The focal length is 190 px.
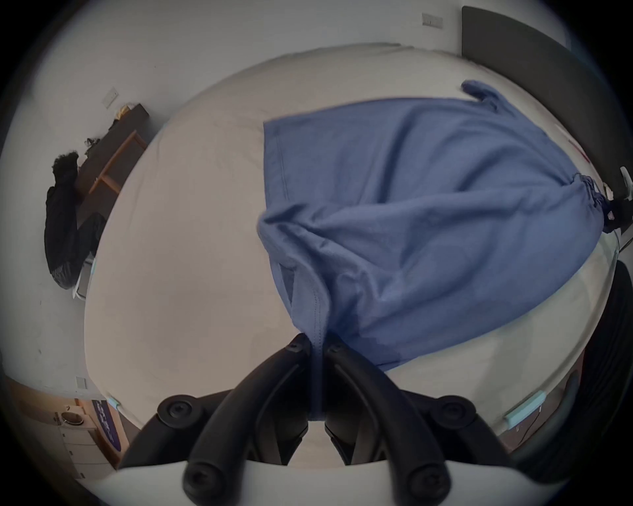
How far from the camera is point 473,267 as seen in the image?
12.7 cm

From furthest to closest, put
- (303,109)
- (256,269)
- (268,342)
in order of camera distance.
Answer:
(303,109) > (256,269) > (268,342)

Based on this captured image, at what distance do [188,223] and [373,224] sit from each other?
228mm

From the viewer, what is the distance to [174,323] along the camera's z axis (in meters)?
0.16

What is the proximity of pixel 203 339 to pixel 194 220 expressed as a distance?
0.15 meters

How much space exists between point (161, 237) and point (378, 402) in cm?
31.7

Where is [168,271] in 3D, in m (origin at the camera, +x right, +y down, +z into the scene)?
(-0.187, 0.023, 0.189)

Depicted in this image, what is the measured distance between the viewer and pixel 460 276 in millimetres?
126

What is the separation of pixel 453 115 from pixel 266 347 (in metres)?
0.39

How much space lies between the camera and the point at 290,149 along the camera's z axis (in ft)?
0.73

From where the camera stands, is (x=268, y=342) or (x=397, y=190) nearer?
(x=268, y=342)

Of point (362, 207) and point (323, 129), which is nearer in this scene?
point (362, 207)

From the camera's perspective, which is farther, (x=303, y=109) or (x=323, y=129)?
(x=303, y=109)

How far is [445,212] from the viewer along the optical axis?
141 millimetres

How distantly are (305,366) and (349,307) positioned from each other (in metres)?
0.06

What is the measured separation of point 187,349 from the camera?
0.15 m

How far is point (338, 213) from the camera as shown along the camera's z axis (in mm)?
164

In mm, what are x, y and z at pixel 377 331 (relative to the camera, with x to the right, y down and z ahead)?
(47, 59, 131)

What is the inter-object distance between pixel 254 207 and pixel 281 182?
41mm

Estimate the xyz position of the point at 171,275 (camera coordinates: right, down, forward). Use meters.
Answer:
(-0.180, 0.027, 0.186)

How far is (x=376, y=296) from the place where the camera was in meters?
0.13

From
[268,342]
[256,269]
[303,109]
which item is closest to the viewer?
[268,342]

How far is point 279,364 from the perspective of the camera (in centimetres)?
7.3
